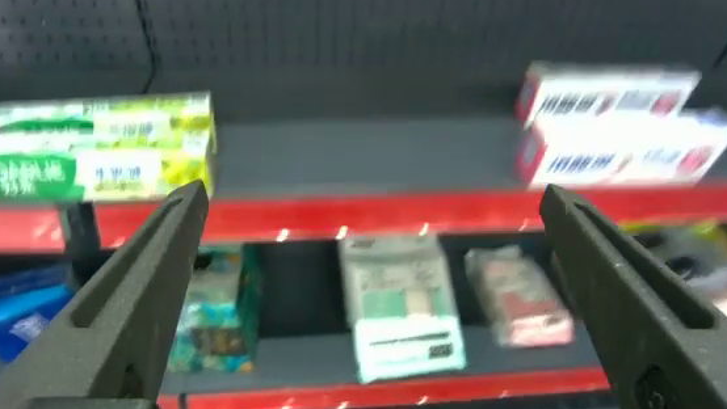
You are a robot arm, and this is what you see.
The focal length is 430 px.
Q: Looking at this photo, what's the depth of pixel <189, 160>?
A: 383 mm.
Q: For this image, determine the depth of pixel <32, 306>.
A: 620 mm.
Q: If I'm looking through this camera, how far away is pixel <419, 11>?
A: 621 mm.
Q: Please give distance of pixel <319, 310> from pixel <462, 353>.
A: 261 mm.
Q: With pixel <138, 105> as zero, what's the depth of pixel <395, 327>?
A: 273 mm.
